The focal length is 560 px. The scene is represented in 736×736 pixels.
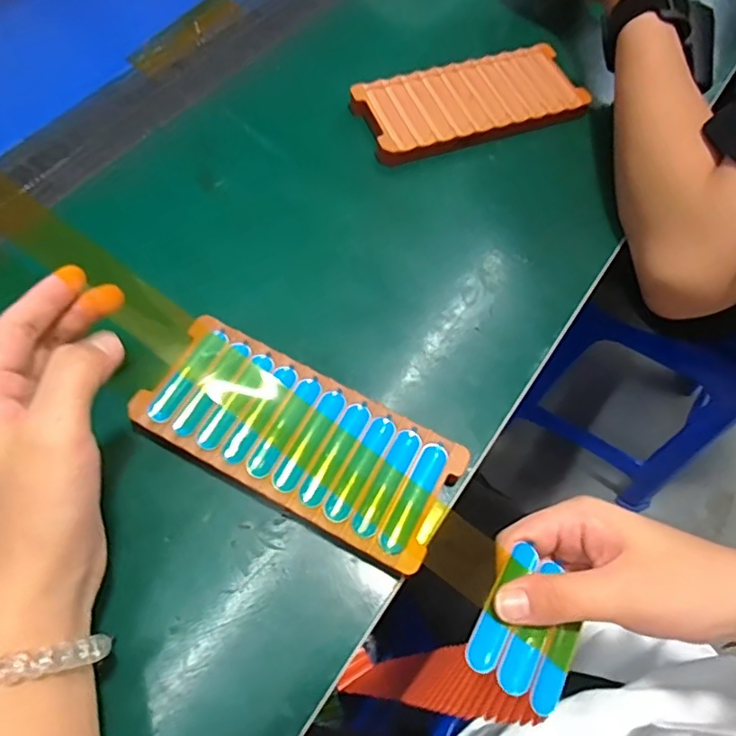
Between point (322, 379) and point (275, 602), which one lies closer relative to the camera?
point (275, 602)

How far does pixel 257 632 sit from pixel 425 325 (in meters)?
0.200

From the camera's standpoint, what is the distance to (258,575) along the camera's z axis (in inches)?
11.38

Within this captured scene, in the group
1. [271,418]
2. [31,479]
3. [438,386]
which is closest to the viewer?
[31,479]

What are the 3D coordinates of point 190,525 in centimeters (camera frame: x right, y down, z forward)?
(-9.3, 8.3, 29.5)

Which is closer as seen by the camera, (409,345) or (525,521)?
(525,521)

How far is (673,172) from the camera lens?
35.6 centimetres

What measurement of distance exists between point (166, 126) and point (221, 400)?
237mm

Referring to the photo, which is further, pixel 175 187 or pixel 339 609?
pixel 175 187

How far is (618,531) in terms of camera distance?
264 millimetres

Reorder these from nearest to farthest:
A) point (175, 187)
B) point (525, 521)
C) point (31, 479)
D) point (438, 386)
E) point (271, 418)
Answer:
point (31, 479)
point (525, 521)
point (271, 418)
point (438, 386)
point (175, 187)

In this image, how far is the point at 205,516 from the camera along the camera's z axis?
0.298 m

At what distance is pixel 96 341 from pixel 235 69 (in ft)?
1.058

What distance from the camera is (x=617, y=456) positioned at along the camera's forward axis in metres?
1.000

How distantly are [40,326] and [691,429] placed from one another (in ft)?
3.118

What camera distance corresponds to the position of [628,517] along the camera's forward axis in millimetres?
268

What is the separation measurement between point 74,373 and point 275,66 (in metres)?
0.359

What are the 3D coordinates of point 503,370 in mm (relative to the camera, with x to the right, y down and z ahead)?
(83, 1, 345)

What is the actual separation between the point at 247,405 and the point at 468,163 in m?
0.254

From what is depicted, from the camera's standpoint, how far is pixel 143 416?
30.5 cm

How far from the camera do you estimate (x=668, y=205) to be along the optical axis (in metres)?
0.357

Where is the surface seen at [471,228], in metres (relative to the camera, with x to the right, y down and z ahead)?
(0.073, -0.099, 0.396)

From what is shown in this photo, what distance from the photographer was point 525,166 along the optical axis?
42.1cm
